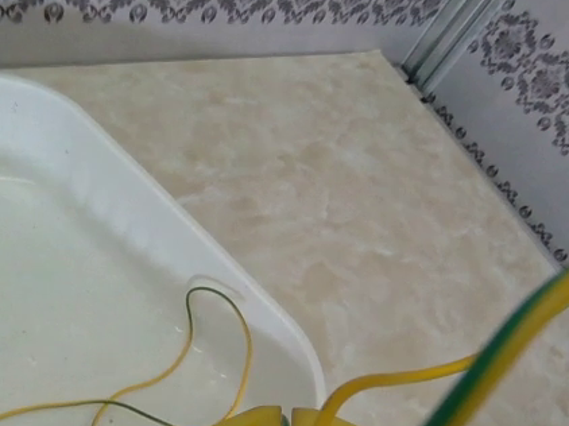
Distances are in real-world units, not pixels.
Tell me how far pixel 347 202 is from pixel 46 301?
0.235 meters

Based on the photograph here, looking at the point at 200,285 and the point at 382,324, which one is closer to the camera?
the point at 200,285

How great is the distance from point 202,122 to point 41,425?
0.243 meters

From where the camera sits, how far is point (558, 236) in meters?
0.573

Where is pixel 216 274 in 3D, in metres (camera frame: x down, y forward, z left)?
(0.031, 0.263, 0.034)

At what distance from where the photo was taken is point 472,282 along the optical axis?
1.407 ft

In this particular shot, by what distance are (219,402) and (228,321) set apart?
0.045 metres

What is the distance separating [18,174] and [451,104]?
501 millimetres

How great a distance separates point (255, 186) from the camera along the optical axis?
0.389 meters

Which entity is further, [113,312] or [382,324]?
[382,324]

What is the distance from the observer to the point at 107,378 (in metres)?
0.260

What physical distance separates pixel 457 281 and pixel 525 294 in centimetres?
7.3

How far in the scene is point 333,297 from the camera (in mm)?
357

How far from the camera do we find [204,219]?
1.154ft

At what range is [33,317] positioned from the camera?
0.263m

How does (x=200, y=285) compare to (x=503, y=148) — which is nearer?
(x=200, y=285)

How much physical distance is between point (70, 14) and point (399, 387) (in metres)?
0.325

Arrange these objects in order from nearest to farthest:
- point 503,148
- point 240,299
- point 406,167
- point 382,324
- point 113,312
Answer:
point 240,299, point 113,312, point 382,324, point 406,167, point 503,148

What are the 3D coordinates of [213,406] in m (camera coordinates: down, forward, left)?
(0.102, 0.274, 0.037)

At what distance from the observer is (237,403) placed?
10.98 inches

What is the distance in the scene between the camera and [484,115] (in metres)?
0.613

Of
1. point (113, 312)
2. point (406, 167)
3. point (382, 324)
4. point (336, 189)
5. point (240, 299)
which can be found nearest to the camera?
point (240, 299)

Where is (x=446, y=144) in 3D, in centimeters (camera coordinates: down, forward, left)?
(-6.8, 53.7, -16.3)
